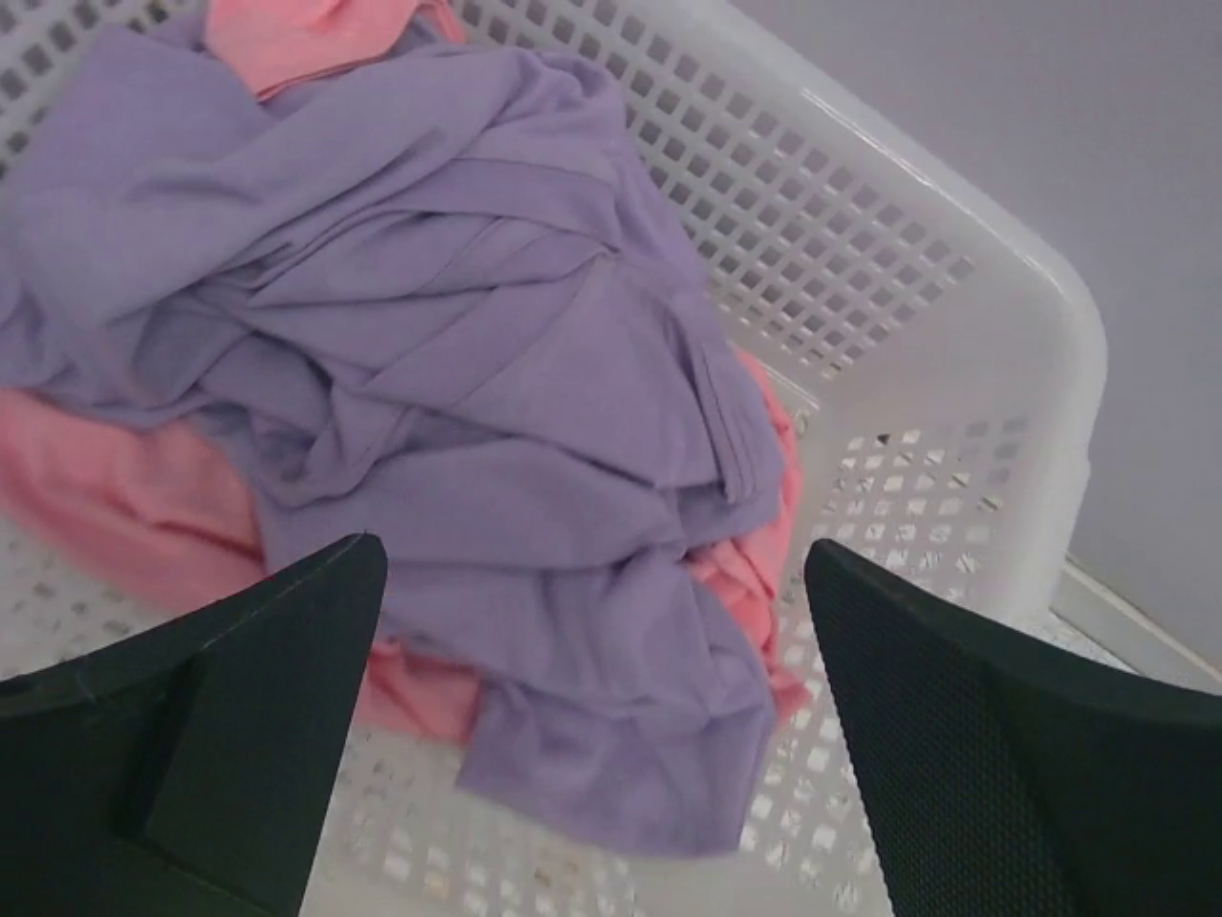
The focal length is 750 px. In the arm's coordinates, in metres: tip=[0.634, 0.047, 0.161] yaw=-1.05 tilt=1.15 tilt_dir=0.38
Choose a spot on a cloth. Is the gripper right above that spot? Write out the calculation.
Cloth: at (426, 306)
Spot straight below the gripper: (506, 591)
Error right in the picture ~ -0.032 m
Error up in the picture ~ 0.082 m
Picture right, in the arm's axes = (cos(yaw), sin(yaw)) = (cos(-1.05), sin(-1.05)) = (0.498, -0.867)
Picture up, in the arm's axes = (-sin(yaw), cos(yaw)) = (0.867, 0.498)
Move = error right * picture right + error up * picture up = -0.032 * (0.498, -0.867) + 0.082 * (0.867, 0.498) = (0.055, 0.069) m
Goal = tip + move = (0.634, 0.047) + (0.055, 0.069) = (0.689, 0.116) m
Length of the move = sqrt(0.055**2 + 0.069**2) = 0.088 m
Lined up (within 0.02 m)? 0.088 >= 0.02, so no
